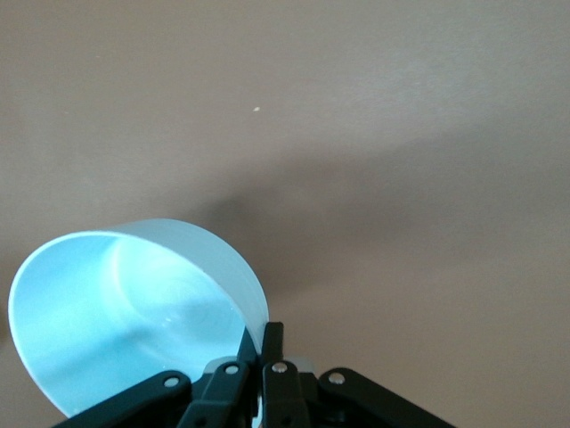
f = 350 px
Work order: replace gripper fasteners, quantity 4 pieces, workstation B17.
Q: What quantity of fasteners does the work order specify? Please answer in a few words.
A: 4 pieces
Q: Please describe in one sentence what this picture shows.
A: A black robotic gripper is at a tilted, light blue, round open container in front of a plain brownish-grey surface.
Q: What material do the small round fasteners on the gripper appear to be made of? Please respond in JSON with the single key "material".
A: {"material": "metal"}
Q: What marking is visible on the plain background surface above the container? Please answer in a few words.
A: A tiny whitish speck
Q: how far past the spot at pixel (150,226) is the tilted blue bowl @ (124,311), depth-wise
A: 4.6 cm
